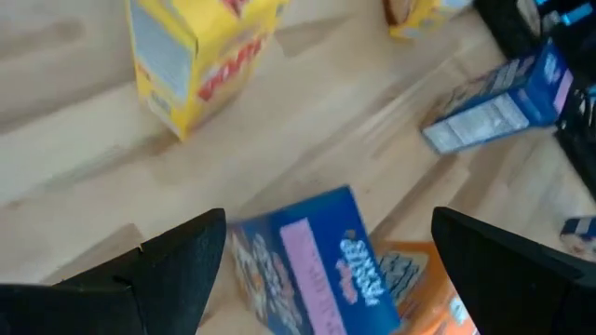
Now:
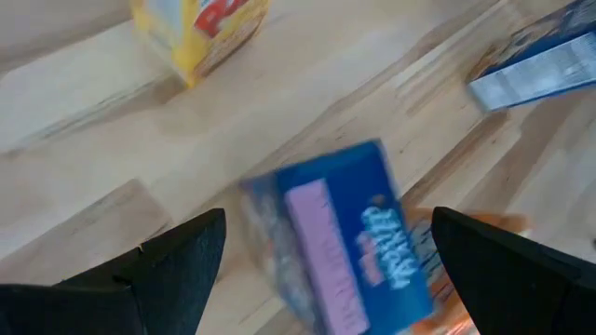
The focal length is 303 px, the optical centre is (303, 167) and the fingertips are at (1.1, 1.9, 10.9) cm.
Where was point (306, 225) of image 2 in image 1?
[294, 257]
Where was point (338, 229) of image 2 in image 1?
[320, 259]
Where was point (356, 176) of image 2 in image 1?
[332, 215]
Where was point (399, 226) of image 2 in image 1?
[368, 254]
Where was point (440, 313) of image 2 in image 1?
[406, 326]
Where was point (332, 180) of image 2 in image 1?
[314, 218]
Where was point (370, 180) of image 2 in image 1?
[344, 217]
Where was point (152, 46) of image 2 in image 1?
[149, 106]
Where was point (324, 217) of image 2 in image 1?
[309, 249]
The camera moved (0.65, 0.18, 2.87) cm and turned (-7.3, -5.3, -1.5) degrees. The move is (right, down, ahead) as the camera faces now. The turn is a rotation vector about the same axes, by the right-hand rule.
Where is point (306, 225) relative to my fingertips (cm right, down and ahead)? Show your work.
Same point in image 1: (294, 257)
Lens distortion: small
Corrected for the turn = (294, 257) rotated by (7.3, 5.3, 1.5) degrees = (320, 216)
Shift in x = 320 − 306 = 14 px
Pixels from centre = 320 − 303 = 17 px
Depth = (focal length × move right − pixels from centre × move ahead) / shift = (303 × 0.65 − 17 × 2.87) / 14 = (196.95 − 48.79) / 14 = 148.16 / 14 = 10.6 cm
Right of the camera = (x − centre x) × depth / focal length = (306 − 303) × 10.6 / 303 = 0.1 cm
Down from the camera = (y − centre y) × depth / focal length = (225 − 167) × 10.6 / 303 = 2.0 cm
Offset = (right, down, depth) − fingertips = (0.1, 2.0, 10.6) − (1.1, 1.9, 10.9) = (-1.0, 0.1, -0.3) cm
Would closing now pinch that exact spot? yes
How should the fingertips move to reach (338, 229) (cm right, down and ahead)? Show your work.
Same point in image 1: (320, 259)
Lens distortion: small
Corrected for the turn = (320, 259) rotated by (7.3, 5.3, 1.5) degrees = (346, 220)
Shift in y = 220 − 229 = -9 px, too small to triangulate
Estimated depth ≈ 10.1 cm
Right of the camera = (x − centre x) × depth / focal length = (338 − 303) × 10.1 / 303 = 1.2 cm
Down from the camera = (y − centre y) × depth / focal length = (229 − 167) × 10.1 / 303 = 2.1 cm
Offset = (right, down, depth) − fingertips = (1.2, 2.1, 10.1) − (1.1, 1.9, 10.9) = (0.1, 0.2, -0.8) cm
Would closing now pinch that exact spot? yes
